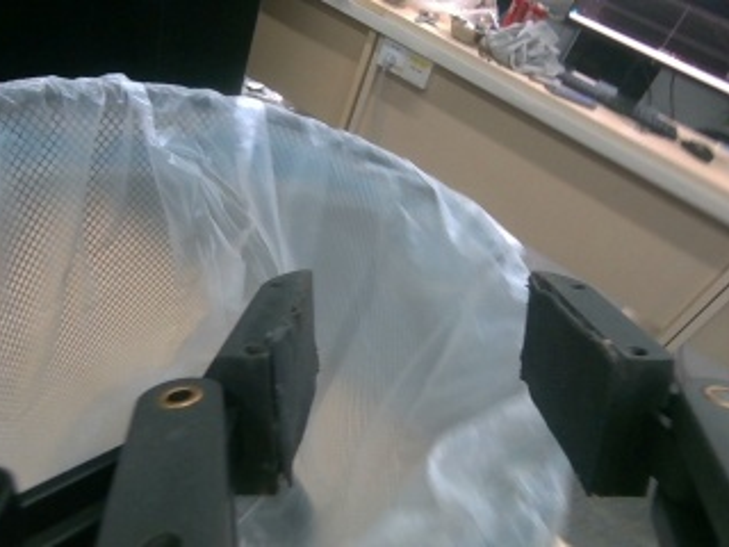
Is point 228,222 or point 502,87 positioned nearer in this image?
point 228,222

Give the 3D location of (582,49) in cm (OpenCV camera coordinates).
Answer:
(68.8, -71.0, 154.2)

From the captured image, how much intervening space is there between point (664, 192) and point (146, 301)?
134.1 centimetres

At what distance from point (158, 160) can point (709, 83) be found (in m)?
1.654

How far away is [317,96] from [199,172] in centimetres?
141.6

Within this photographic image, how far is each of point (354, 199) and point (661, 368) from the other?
8.14 inches

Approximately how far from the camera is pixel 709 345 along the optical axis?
4.347ft

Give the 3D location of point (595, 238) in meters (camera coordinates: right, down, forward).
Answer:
(0.655, -0.100, 1.385)

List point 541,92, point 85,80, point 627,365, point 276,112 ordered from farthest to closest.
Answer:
point 541,92
point 276,112
point 85,80
point 627,365

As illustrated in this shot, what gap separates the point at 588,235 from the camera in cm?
139.3

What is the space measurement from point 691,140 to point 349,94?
0.998 metres

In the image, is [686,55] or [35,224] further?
[686,55]

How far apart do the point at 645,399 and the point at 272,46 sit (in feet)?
5.588

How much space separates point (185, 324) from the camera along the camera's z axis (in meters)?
0.280

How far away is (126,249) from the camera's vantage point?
254 millimetres

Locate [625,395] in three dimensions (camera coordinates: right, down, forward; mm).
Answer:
(38, 18, 71)

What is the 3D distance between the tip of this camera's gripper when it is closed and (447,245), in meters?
0.134

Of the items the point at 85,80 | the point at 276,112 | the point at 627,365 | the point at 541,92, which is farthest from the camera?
the point at 541,92

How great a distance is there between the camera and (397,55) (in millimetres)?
1399

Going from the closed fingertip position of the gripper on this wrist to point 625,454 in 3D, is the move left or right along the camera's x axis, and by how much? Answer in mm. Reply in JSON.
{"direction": "right", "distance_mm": 28}

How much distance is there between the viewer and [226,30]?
2.540ft

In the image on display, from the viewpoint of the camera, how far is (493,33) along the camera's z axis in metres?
1.355

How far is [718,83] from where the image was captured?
54.13 inches

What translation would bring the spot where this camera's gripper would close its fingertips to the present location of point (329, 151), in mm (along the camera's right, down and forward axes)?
(-30, -71, 149)

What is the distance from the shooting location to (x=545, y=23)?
55.02 inches

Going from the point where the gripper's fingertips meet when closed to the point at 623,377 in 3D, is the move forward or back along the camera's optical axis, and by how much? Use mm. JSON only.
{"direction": "back", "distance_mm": 42}

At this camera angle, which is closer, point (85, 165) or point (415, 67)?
point (85, 165)
